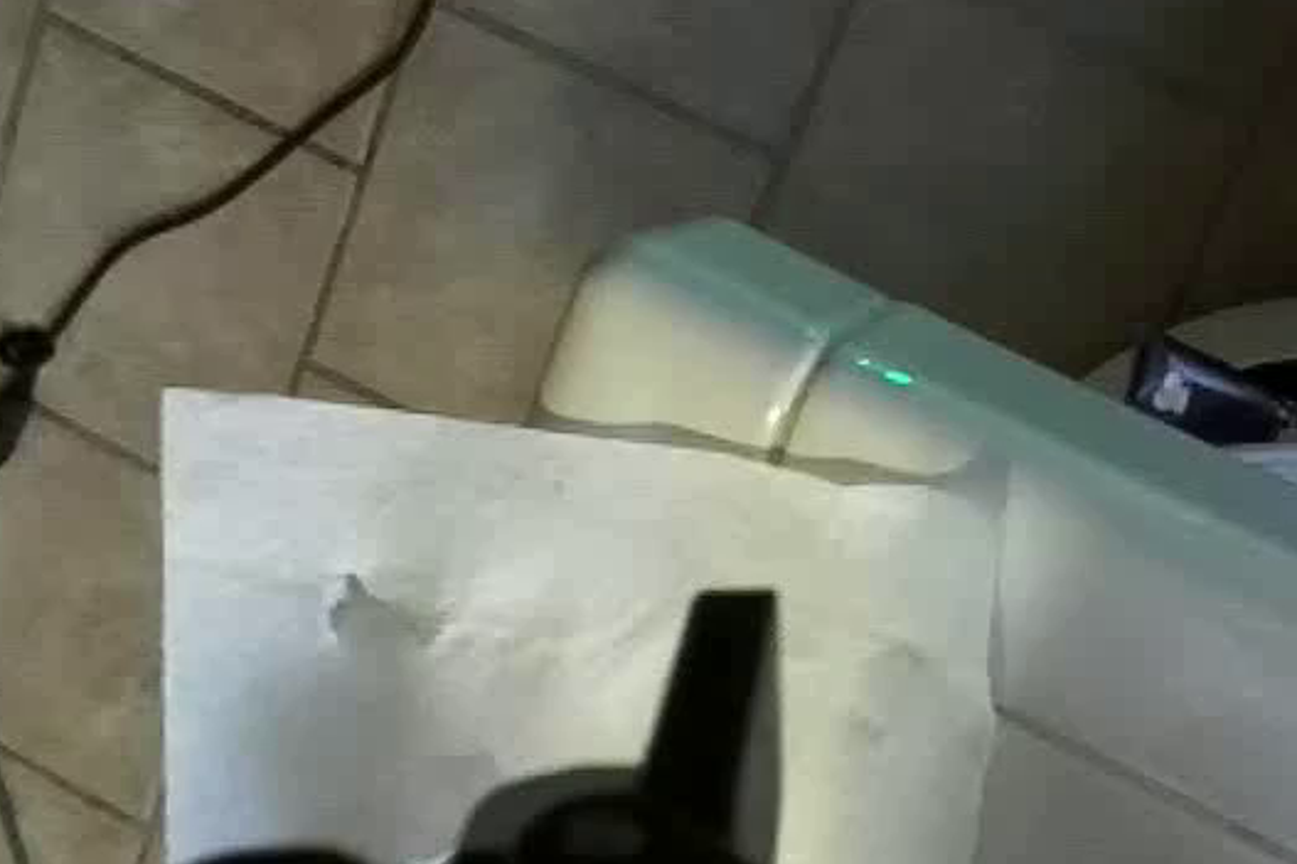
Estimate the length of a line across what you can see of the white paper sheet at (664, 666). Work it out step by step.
Real span: about 17.7 cm
Opposite edges: (166, 626), (987, 692)
Apparent span = sqrt((987 - 166)^2 + (692 - 626)^2) = 824 px
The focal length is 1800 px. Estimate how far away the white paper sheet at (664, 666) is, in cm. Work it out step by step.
Depth = focal length * real span / apparent span = 1800 * 17.7 / 824 = 38.7 cm
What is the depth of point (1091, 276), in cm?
132.6
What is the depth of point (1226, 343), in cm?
119.6
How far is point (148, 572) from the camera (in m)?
1.609
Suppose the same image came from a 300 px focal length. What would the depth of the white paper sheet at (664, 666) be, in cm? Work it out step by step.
Depth = focal length * real span / apparent span = 300 * 17.7 / 824 = 6.4 cm
